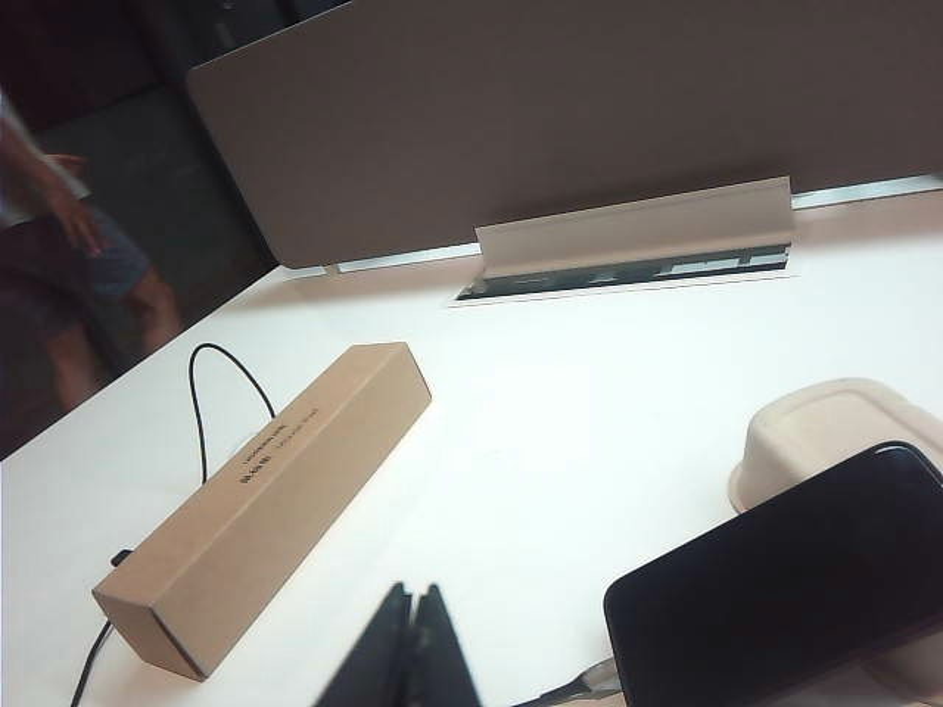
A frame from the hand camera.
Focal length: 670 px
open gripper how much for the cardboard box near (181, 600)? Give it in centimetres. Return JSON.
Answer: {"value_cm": 8.9}
